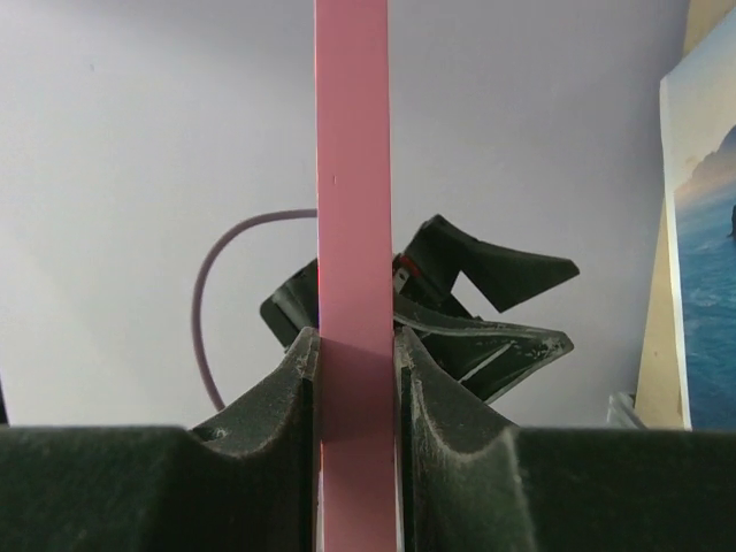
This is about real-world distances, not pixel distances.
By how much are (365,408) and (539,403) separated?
0.667 m

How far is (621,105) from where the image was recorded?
23.97 inches

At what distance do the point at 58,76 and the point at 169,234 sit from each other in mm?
234

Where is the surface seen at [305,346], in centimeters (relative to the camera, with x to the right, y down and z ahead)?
(-1.5, 1.7, 12.2)

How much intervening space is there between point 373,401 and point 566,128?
23.26 inches

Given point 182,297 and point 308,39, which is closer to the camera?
point 308,39

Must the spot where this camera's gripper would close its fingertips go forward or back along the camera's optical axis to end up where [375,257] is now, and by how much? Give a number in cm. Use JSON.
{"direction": "back", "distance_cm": 2.0}

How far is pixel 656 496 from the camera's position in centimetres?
3.1

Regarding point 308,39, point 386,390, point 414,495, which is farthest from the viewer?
point 308,39

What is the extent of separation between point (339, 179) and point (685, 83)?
1.813 feet

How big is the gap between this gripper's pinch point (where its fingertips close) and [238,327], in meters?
0.581

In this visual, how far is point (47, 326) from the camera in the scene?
2.333ft

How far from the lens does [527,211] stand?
64.9 centimetres

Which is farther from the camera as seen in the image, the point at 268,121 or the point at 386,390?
the point at 268,121

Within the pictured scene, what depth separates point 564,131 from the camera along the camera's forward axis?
2.037ft

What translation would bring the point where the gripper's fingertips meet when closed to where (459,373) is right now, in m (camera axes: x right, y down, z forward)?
(0.062, 0.046, 0.179)

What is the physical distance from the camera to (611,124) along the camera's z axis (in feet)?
2.019

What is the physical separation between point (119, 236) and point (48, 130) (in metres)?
0.157

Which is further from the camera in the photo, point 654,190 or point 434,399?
point 654,190

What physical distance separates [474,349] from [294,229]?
393 mm

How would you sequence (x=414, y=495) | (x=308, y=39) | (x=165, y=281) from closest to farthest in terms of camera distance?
(x=414, y=495)
(x=308, y=39)
(x=165, y=281)

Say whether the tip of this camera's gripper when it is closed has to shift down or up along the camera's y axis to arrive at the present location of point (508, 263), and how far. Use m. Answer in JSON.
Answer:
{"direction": "up", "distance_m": 0.027}

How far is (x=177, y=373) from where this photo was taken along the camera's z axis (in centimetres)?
72.1

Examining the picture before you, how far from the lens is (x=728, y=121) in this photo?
458 millimetres

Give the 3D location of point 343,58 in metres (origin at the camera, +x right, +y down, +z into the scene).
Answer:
(-0.007, -0.057, 0.132)

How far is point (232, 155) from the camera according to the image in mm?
641

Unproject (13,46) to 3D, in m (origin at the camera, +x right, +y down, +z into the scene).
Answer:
(-0.440, -0.285, 0.615)
